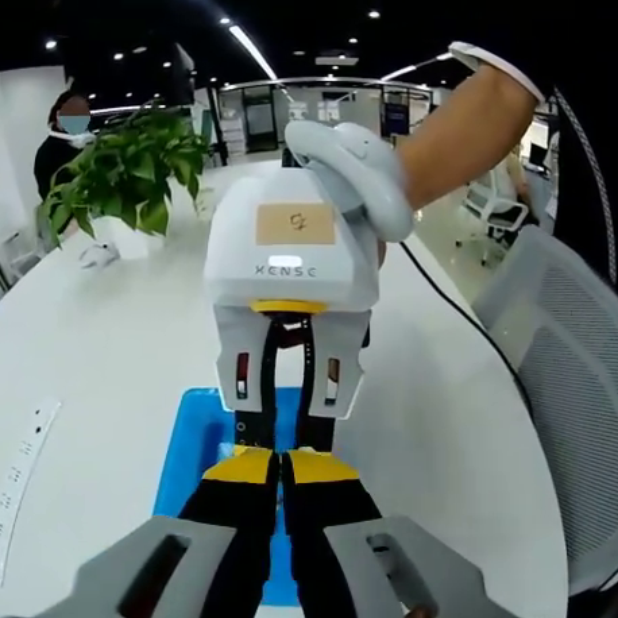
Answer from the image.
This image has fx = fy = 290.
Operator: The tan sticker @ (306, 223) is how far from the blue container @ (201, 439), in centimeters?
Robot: Just about 22.0 centimeters.
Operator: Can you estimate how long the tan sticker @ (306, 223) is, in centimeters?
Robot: 2.5 centimeters.
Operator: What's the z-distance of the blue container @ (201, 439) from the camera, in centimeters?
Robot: About 24.0 centimeters from the camera.
